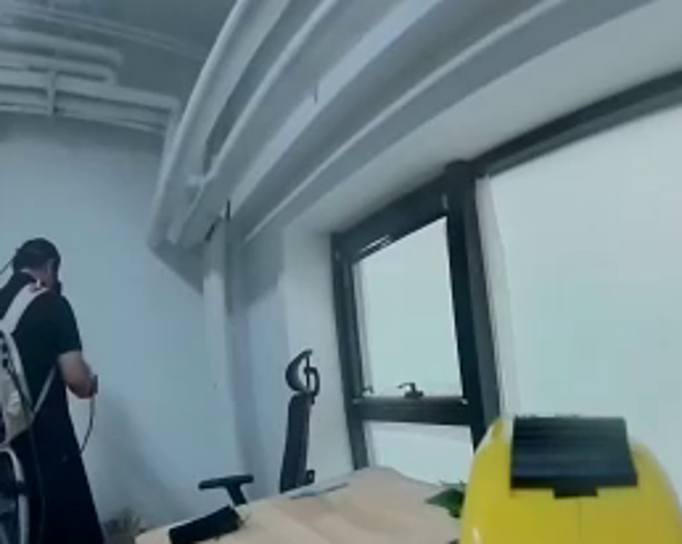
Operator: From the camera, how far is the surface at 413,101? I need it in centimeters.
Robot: About 128.0 centimeters.
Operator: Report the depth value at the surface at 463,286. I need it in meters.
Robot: The surface at 463,286 sits about 1.344 meters away.
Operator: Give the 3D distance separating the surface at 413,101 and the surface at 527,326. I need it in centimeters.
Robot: Somewhere around 81.9 centimeters.
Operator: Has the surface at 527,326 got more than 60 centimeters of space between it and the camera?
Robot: Yes.
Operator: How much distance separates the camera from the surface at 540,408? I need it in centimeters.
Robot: Depth: 111.9 centimeters.
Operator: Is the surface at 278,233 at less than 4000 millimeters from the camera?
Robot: Yes.
